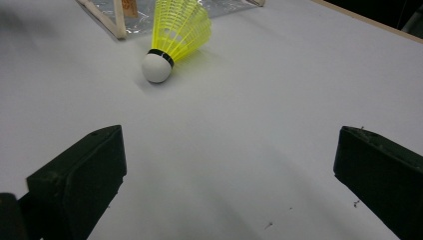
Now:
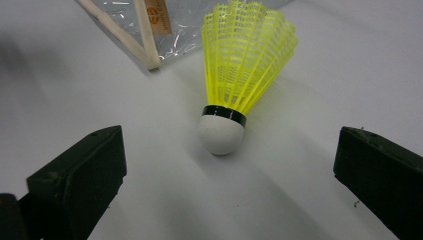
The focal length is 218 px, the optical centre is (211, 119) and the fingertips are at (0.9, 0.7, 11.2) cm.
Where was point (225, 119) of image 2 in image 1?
[159, 57]
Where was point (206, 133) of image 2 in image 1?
[146, 64]
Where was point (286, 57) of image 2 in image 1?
[203, 31]
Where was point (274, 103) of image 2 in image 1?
[199, 64]
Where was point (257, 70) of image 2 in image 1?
[181, 32]
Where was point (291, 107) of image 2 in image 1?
[209, 67]
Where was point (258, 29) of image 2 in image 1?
[183, 9]
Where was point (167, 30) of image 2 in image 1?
[134, 15]
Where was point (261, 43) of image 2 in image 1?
[184, 16]
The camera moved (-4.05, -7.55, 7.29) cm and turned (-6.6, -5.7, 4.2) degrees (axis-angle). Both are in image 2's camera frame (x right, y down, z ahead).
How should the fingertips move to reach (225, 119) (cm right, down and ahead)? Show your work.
Same point in image 1: (159, 57)
Lens distortion: small
With the camera's turn undone = (159, 57) rotated by (6.6, 5.7, -4.2) degrees = (175, 34)
Disparity in y = 34 - 119 = -85 px
Pixels from centre = 34 - 119 = -85 px
Depth = (focal length * move down - pixels from centre * move ahead) / disparity = (218 * (-7.55) - (-85) * 7.29) / (-85) = (-1645.9 - (-619.65)) / (-85) = -1026.25 / (-85) = 12.1 cm
Right of the camera = (x - centre x) * depth / focal length = (225 - 211) * 12.1 / 218 = 0.8 cm
Down from the camera = (y - centre y) * depth / focal length = (119 - 119) * 12.1 / 218 = 0.0 cm
From the fingertips = (right, down, depth) - fingertips = (0.8, 0.0, 12.1) - (0.9, 0.7, 11.2) = (-0.1, -0.7, 0.9) cm
If I closed now, would that point be between the fingertips? maybe
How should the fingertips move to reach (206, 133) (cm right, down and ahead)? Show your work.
Same point in image 1: (146, 64)
Lens distortion: small
With the camera's turn undone = (146, 64) rotated by (6.6, 5.7, -4.2) degrees = (162, 42)
Disparity in y = 42 - 133 = -91 px
Pixels from centre = 42 - 119 = -77 px
Depth = (focal length * move down - pixels from centre * move ahead) / disparity = (218 * (-7.55) - (-77) * 7.29) / (-91) = (-1645.9 - (-561.33)) / (-91) = -1084.57 / (-91) = 11.9 cm
Right of the camera = (x - centre x) * depth / focal length = (206 - 211) * 11.9 / 218 = -0.3 cm
Down from the camera = (y - centre y) * depth / focal length = (133 - 119) * 11.9 / 218 = 0.8 cm
From the fingertips = (right, down, depth) - fingertips = (-0.3, 0.8, 11.9) - (0.9, 0.7, 11.2) = (-1.2, 0.1, 0.7) cm
If I closed now, would that point be between the fingertips? maybe
